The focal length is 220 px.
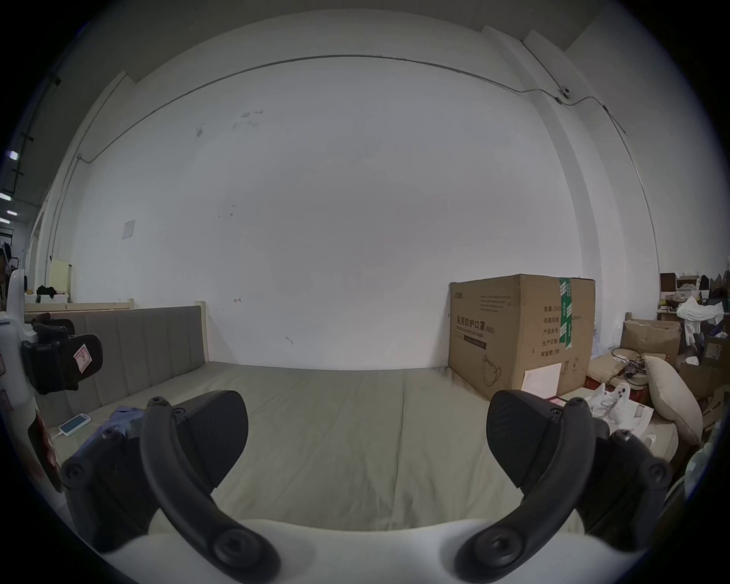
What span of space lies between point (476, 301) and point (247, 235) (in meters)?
1.315

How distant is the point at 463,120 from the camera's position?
1.219m

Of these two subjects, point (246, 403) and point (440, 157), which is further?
point (440, 157)

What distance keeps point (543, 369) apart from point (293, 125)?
1.986 m

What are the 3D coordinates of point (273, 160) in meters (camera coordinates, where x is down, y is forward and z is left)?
(-0.876, 1.182, 0.605)

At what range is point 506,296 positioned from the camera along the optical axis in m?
0.679

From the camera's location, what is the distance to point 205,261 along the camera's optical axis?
3.763 feet

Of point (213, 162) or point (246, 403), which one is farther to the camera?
point (213, 162)

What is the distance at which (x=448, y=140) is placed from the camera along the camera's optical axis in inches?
48.00

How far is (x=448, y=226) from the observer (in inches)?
47.81

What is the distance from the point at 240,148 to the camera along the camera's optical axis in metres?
1.174

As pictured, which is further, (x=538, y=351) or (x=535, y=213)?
(x=535, y=213)

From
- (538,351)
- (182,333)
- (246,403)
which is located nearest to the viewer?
(538,351)

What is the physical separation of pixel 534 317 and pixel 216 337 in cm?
163.4

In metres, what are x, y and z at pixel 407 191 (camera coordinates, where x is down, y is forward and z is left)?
(-0.619, 1.211, -0.260)

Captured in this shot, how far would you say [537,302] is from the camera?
1.955 ft

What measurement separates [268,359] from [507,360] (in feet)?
3.952

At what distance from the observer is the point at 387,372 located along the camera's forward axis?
1.119 metres

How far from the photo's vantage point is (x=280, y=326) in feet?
3.815

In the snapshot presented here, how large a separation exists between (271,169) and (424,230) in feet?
3.466

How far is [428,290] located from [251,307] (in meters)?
1.038

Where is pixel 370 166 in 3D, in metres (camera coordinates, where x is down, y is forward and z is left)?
(-0.789, 1.205, -0.033)

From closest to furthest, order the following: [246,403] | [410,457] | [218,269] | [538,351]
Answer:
1. [410,457]
2. [538,351]
3. [246,403]
4. [218,269]
